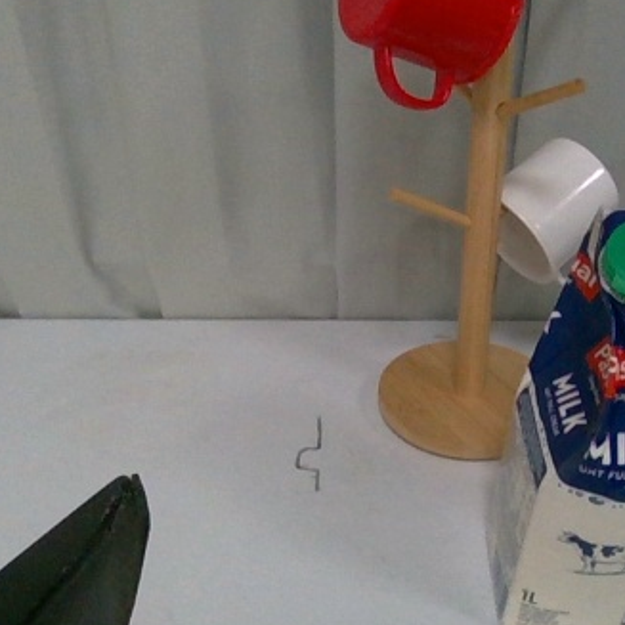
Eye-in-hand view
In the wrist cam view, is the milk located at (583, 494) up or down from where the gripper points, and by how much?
Down 5.6 inches
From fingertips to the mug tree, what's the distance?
14.9 inches
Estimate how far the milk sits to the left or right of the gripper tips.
Right 3.0 inches
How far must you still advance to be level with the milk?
6.0 inches
